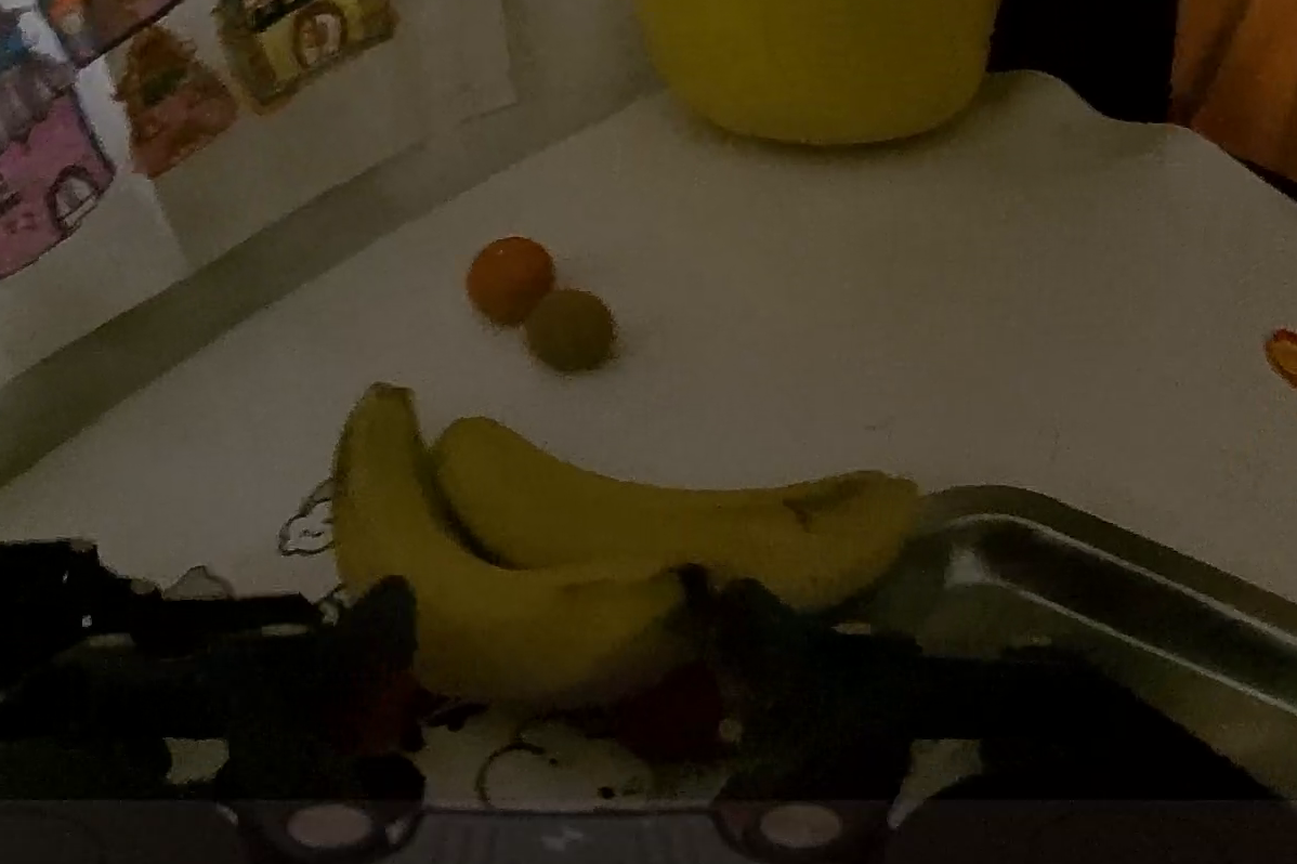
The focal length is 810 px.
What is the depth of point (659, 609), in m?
0.14
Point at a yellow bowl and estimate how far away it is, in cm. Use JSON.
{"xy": [874, 55], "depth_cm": 28.5}
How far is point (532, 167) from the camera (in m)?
0.39
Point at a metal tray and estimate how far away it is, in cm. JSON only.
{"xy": [1210, 652], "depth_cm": 14.1}
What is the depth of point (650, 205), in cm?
34.5
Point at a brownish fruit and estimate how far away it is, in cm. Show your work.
Location: (567, 329)
Edges: (525, 331), (614, 331)
Apparent size = 614 - 525 = 89 px
True size ≈ 3.0 cm
Distance = focal length * true size / apparent size = 810 * 3.0 / 89 = 27.3 cm
